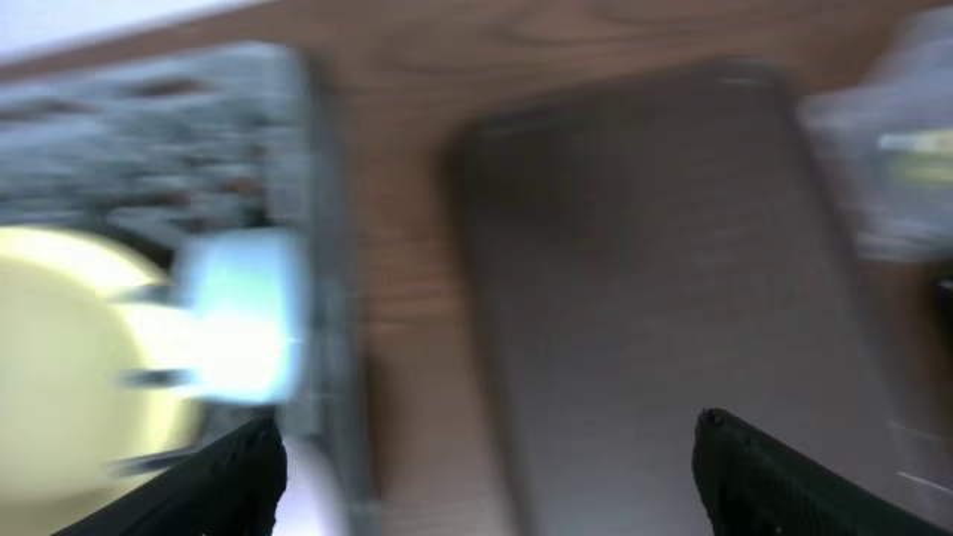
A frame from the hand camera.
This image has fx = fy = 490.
How far left or right should I steer the arm to line up with the plate at [61, 359] in centimetres? Answer in a sentence.
Laterally, the plate at [61, 359] lies away from the gripper tips by 27.1 centimeters left.
hmm, the brown serving tray at [669, 283]... left of my hand or right? Answer in a sentence.
To grasp the brown serving tray at [669, 283], the jaws have to slide right.
In gripper-forward terms, how far away is the plate at [61, 359] from the tips in centimetres? Answer in a sentence.
Along the tool axis, the plate at [61, 359] sits beyond the tool tip by 18.2 centimeters.
How far must the arm move sideways so the gripper is aligned with the light blue bowl at [238, 313] in centimetres? Answer in a sentence.
The left-right offset of the light blue bowl at [238, 313] with respect to the end effector is 13.3 centimeters left.
